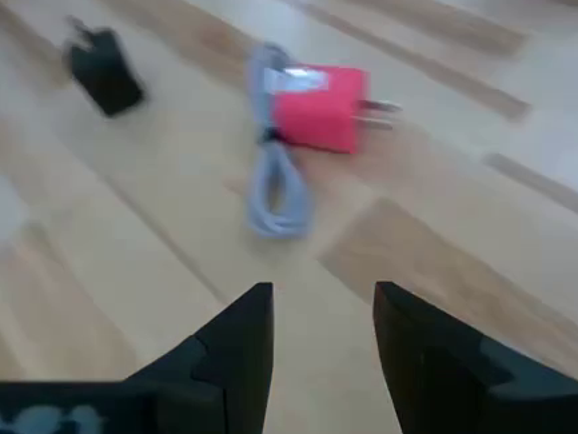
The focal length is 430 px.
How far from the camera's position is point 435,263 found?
0.190 m

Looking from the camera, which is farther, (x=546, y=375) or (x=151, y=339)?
(x=151, y=339)

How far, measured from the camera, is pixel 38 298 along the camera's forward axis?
0.223 meters

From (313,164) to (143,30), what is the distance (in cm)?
19.1

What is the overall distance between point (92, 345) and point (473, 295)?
17.5 cm

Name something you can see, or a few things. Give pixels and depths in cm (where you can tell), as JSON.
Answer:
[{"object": "grey cable", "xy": [275, 183]}, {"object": "charger", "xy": [318, 86], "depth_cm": 21.1}]

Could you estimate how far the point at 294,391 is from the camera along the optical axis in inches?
6.90

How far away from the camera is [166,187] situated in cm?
24.3

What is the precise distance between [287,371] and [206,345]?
4.63 inches

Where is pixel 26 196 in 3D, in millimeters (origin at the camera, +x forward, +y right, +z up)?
(262, -161, 12)

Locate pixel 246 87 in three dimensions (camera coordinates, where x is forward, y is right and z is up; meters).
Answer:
(0.271, -0.027, 0.080)

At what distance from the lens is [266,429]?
170mm

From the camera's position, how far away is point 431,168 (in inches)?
8.44

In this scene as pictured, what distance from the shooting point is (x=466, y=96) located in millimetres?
232

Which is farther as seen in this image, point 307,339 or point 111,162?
point 111,162

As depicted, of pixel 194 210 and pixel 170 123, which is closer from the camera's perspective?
pixel 194 210

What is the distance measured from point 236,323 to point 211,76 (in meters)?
0.234

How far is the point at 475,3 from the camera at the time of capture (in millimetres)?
266
